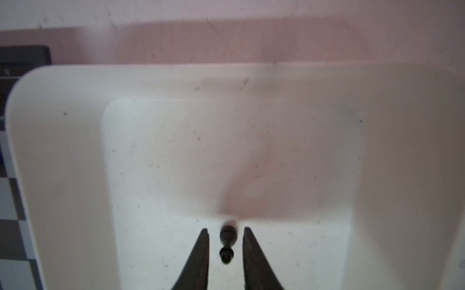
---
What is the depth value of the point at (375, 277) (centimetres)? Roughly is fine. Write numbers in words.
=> Nine centimetres.
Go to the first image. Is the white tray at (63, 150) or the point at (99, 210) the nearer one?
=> The white tray at (63, 150).
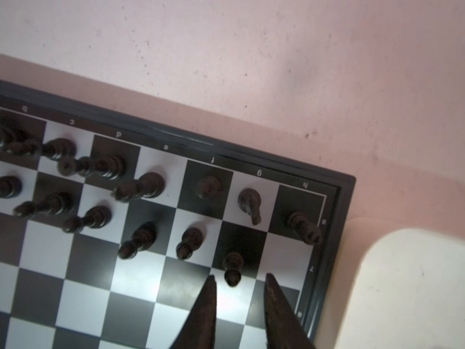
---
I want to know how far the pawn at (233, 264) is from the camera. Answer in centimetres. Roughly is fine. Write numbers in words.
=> Eleven centimetres.
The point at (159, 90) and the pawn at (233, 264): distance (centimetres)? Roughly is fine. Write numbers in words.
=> Eleven centimetres.
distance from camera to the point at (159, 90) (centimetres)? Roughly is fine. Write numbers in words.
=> Thirteen centimetres.
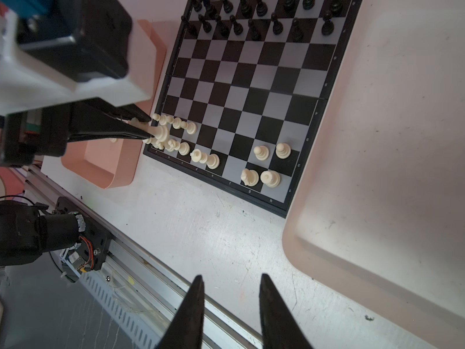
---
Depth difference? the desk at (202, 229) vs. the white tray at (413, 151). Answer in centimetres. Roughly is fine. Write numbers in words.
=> Ten centimetres.
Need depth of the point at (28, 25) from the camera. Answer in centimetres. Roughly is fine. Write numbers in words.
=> Seven centimetres.
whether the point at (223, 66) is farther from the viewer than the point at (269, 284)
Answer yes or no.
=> Yes.
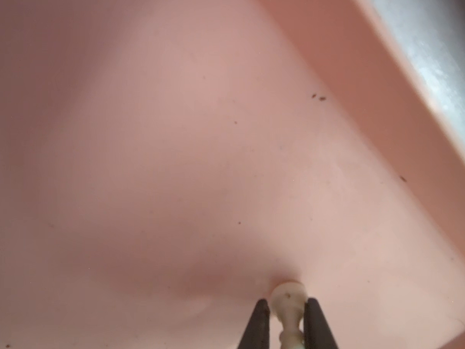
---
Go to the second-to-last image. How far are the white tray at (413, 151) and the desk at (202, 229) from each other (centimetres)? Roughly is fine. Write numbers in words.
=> Twenty-five centimetres.
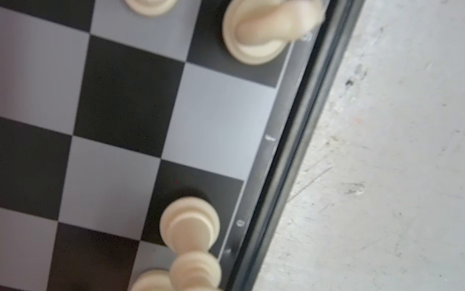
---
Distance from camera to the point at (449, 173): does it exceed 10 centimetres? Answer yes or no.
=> Yes.
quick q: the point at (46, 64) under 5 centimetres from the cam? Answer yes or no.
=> No.
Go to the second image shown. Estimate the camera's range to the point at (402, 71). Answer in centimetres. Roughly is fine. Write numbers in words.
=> Thirteen centimetres.
